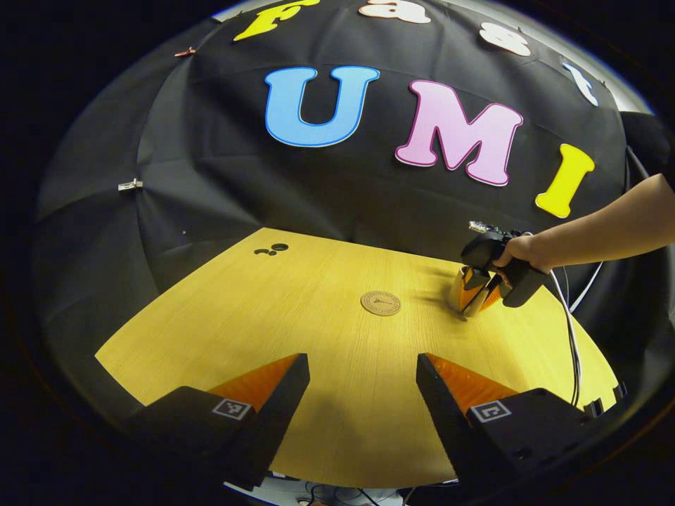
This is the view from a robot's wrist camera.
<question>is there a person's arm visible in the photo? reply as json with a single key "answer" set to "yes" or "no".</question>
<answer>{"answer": "yes"}</answer>
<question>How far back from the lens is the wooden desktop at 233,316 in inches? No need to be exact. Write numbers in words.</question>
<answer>Fourteen inches.</answer>
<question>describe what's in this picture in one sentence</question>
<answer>a wide fisheye view from a gripper shows a light wooden table with a round disc and a few small dark discs on it, while someone's arm holds another gripper on the right in front of a black backdrop with colorful letters.</answer>
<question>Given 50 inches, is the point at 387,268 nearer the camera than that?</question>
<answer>Yep.</answer>
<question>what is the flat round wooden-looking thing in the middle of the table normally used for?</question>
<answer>resting a cup or drink on</answer>
